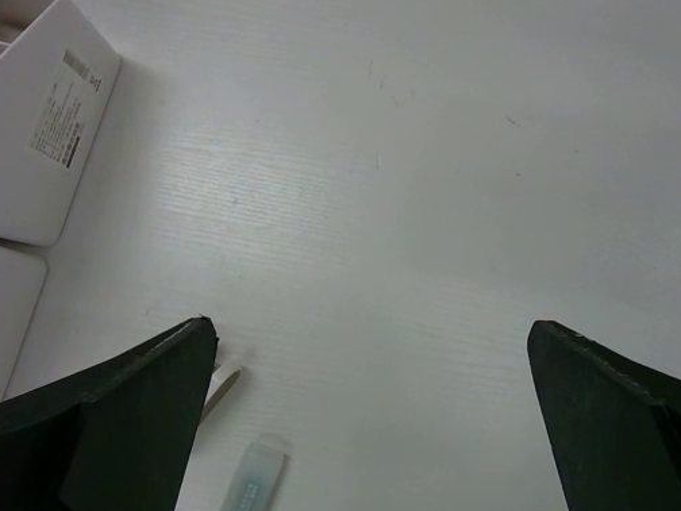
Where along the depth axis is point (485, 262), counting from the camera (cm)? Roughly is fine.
33 cm.

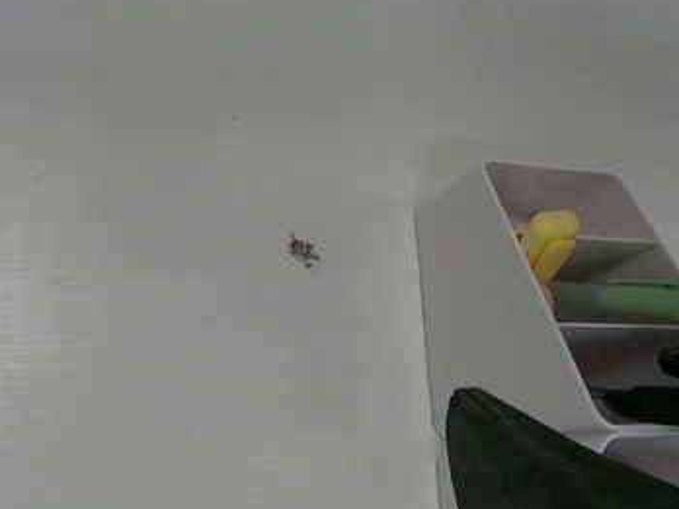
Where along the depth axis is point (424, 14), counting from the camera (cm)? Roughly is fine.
52 cm.

